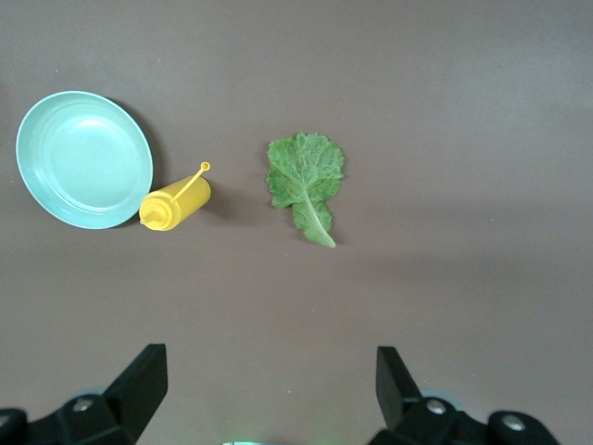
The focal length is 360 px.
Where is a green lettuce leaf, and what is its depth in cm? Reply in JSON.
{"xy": [306, 175], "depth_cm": 51.7}
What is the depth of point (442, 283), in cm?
57.4
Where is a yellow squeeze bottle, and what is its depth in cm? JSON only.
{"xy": [168, 206], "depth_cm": 40.0}
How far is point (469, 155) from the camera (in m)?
0.520
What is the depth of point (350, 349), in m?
0.610
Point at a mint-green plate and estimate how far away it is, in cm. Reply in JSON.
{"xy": [83, 153], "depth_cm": 53.0}
